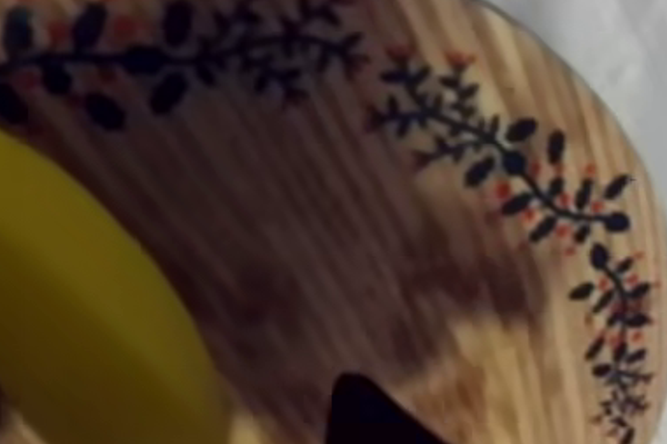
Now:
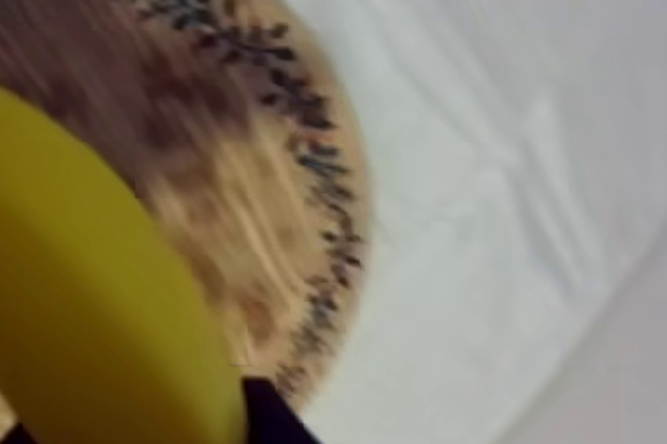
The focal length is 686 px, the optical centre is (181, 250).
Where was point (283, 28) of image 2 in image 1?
[622, 183]
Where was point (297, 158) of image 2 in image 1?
[595, 368]
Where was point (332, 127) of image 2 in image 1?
[646, 322]
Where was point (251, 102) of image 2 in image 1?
[557, 297]
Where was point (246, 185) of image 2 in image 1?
[518, 405]
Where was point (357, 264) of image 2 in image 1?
out of view
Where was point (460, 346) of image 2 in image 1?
out of view
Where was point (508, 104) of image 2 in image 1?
out of view
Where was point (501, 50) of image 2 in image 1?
out of view
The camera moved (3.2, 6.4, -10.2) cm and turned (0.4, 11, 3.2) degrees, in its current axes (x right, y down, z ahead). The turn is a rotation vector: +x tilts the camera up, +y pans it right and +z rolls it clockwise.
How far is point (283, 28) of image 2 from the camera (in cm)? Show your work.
Match in image 1: (622, 183)
Lens distortion: too large to triangulate
Depth ~ 24.4 cm
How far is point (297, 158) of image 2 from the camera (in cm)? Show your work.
Match in image 1: (595, 368)
Lens distortion: too large to triangulate
Depth ~ 27.5 cm
